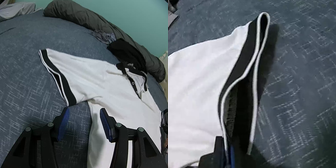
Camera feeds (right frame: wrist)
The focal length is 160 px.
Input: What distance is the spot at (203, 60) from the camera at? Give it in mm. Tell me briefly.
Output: The estimated depth of the spot at (203, 60) from the camera is 170 millimeters.
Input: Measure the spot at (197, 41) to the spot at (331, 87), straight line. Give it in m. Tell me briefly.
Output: The straight-line distance between the spot at (197, 41) and the spot at (331, 87) is 0.181 meters.
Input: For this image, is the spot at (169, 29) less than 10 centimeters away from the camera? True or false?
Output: False.
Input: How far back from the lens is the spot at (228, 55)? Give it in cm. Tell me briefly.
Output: The depth of the spot at (228, 55) is 16.0 centimeters.
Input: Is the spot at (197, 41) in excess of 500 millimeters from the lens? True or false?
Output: False.
